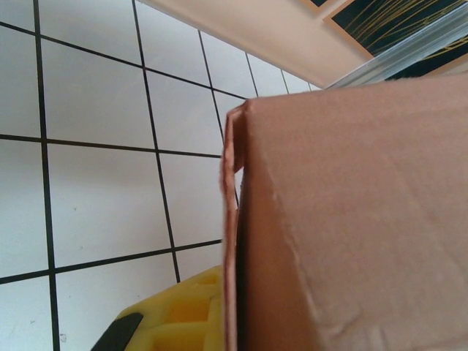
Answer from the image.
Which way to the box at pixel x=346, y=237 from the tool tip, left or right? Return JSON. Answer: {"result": "right"}
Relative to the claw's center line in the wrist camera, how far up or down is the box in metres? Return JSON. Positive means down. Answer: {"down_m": -0.040}
